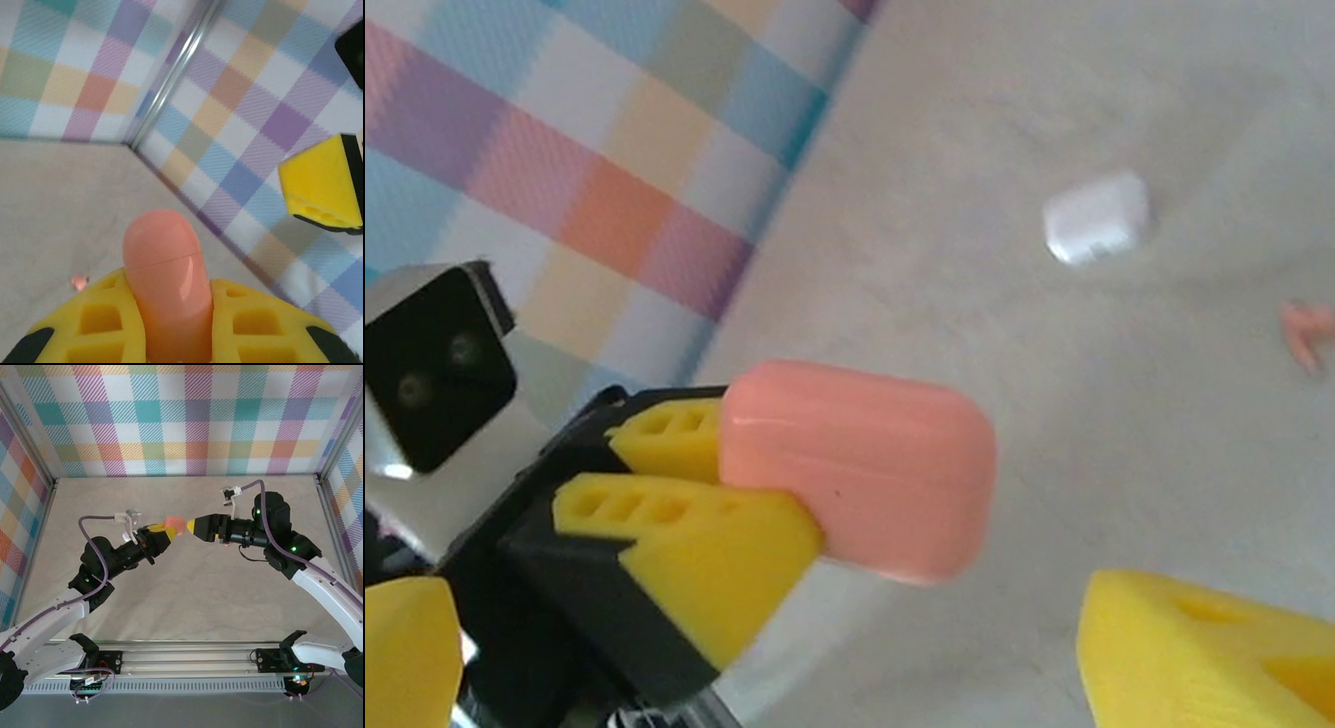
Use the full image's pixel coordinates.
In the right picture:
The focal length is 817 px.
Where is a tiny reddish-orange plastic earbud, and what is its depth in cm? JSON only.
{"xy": [1307, 328], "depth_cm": 36.8}
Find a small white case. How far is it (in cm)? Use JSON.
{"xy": [1095, 214], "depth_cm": 46.7}
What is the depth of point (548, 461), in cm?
21.4
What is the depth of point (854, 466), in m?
0.165
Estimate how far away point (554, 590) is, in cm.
18.5
